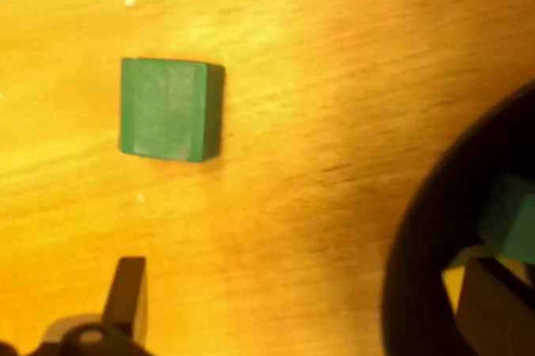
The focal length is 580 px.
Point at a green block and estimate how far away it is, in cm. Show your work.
Position in the image: (172, 89)
Endpoints: (167, 158), (173, 60)
Size in pixels = √((173 − 167)² + (158 − 60)²) = 98 px
Physical size ≈ 3.9 cm
Distance from the camera = focal length × physical size ÷ size in pixels = 580 × 3.9 ÷ 98 = 23.1 cm
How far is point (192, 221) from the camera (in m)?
0.28
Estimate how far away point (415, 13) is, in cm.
22.7
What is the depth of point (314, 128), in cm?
24.8
